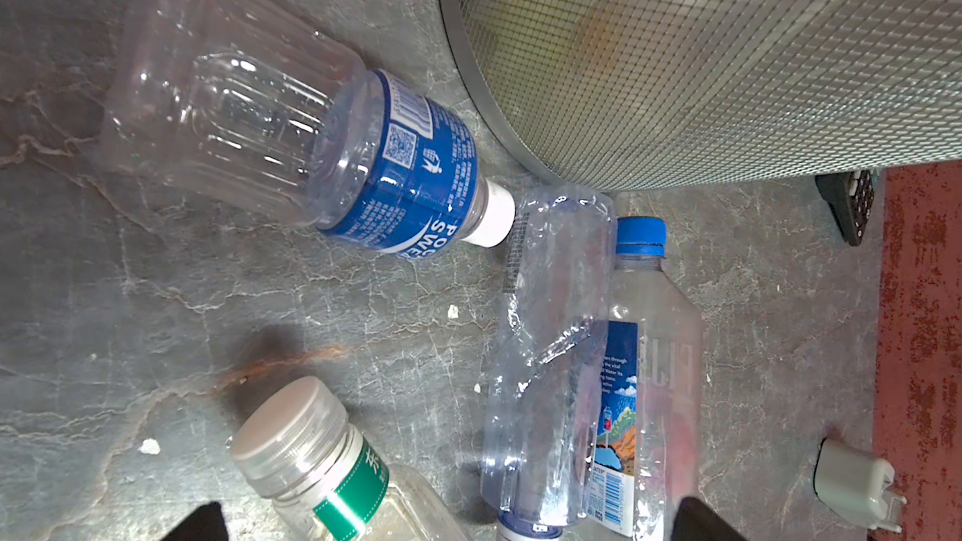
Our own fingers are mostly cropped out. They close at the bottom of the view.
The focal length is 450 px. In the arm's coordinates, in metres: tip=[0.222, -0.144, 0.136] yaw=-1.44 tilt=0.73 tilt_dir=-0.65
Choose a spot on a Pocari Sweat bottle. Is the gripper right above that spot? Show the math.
Pocari Sweat bottle: at (249, 112)
Going straight down, the gripper lands at: (328, 420)
Error right in the picture ≈ -0.031 m
Error up in the picture ≈ 0.092 m
Picture right, in the arm's axes = (cos(yaw), sin(yaw)) = (cos(-1.44), sin(-1.44)) = (0.130, -0.991)
Picture up, in the arm's axes = (-sin(yaw), cos(yaw)) = (0.991, 0.130)
Move = error right · picture right + error up · picture up = -0.031 · (0.130, -0.991) + 0.092 · (0.991, 0.130) = (0.087, 0.043) m
Target = tip + move = (0.222, -0.144) + (0.087, 0.043) = (0.309, -0.101) m
Length of the move = √(0.087² + 0.043²) = 0.097 m
Lined up (within 0.02 m)? 0.097 ≥ 0.02, so no
